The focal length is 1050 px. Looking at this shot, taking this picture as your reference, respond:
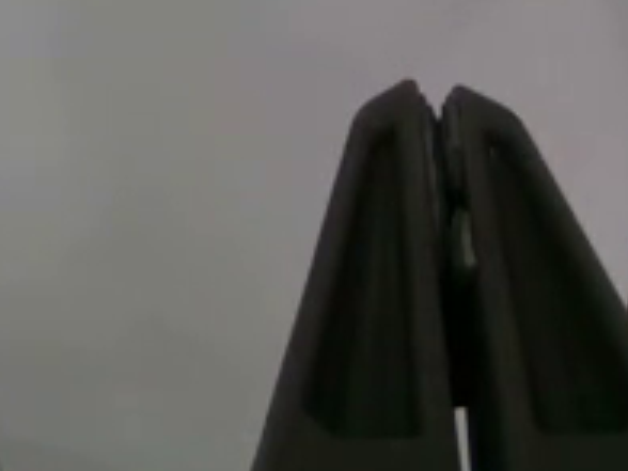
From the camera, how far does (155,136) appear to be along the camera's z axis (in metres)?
0.47

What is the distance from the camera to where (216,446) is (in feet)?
2.03

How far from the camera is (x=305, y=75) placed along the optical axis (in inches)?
16.27

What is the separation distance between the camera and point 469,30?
0.38 meters

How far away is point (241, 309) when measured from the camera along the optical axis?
52.5 centimetres

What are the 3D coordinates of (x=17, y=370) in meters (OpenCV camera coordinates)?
(-0.175, 0.080, 0.636)

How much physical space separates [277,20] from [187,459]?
0.33 m

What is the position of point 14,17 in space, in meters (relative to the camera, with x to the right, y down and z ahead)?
(-0.128, -0.093, 0.445)

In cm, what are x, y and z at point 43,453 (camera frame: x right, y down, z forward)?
(-17.4, 14.0, 69.4)

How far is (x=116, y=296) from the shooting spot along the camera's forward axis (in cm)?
55.4

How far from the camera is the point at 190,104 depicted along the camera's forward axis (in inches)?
17.52

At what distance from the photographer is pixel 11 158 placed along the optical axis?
20.02 inches

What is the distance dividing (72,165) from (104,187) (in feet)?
0.06

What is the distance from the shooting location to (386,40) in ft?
1.28

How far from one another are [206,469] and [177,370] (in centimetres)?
8.9
